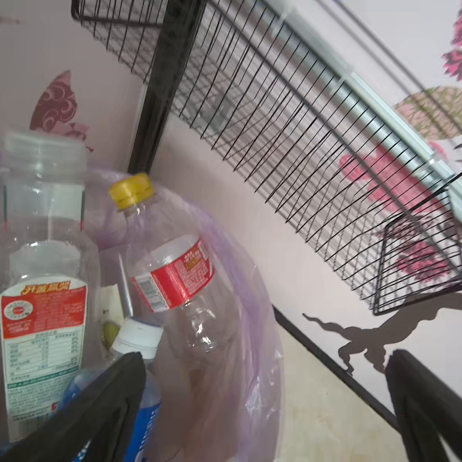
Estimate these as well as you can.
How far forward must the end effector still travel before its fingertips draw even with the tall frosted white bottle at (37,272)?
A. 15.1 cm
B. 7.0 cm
B
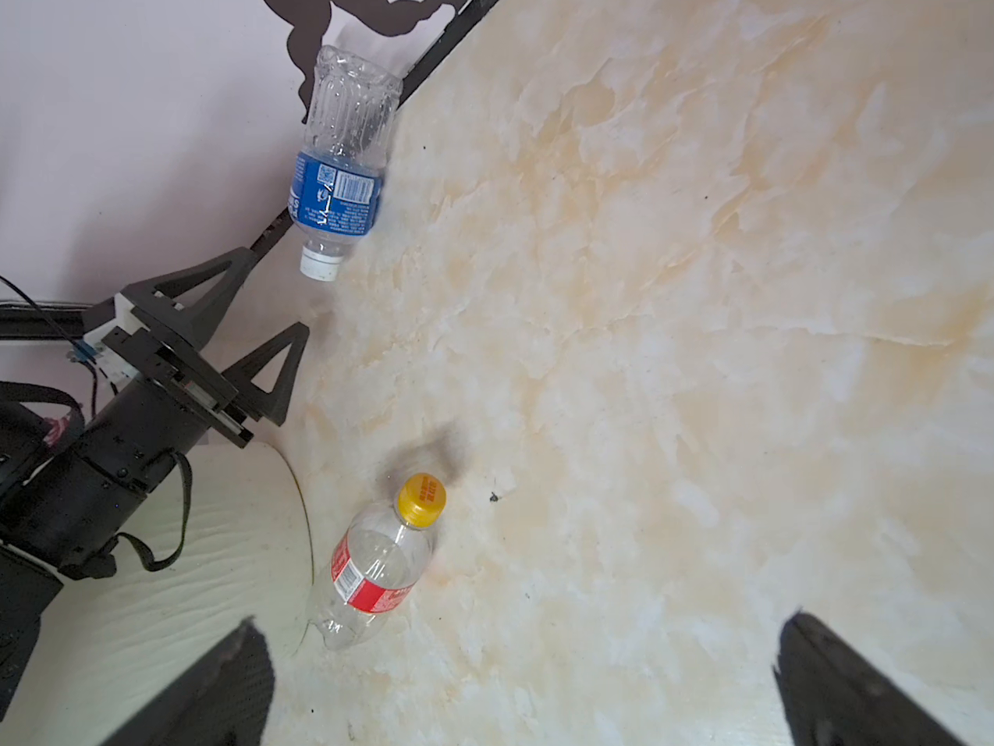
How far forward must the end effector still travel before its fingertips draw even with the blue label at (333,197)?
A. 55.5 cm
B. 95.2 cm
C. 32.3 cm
C
